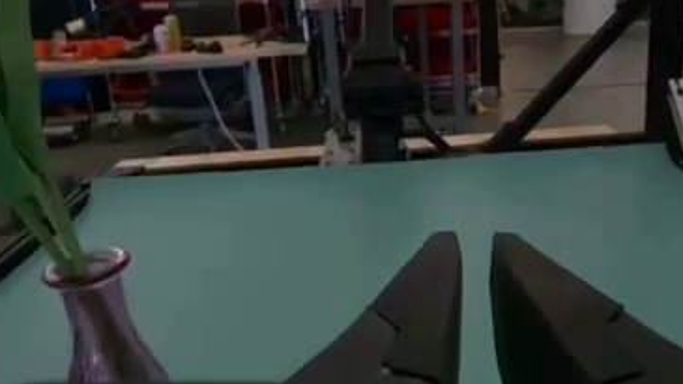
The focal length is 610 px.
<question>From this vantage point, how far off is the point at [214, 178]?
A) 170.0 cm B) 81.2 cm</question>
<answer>B)</answer>
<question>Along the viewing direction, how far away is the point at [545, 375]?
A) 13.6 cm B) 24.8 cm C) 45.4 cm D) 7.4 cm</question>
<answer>D)</answer>
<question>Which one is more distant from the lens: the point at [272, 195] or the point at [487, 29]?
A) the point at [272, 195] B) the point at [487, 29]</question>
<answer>B)</answer>
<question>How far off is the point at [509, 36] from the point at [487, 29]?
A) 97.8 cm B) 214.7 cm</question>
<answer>A)</answer>
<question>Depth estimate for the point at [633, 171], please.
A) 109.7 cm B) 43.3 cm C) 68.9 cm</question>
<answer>C)</answer>
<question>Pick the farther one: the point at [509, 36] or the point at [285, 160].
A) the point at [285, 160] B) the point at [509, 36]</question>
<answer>B)</answer>
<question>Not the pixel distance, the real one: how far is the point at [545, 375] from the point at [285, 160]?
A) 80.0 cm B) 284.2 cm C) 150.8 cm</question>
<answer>A)</answer>
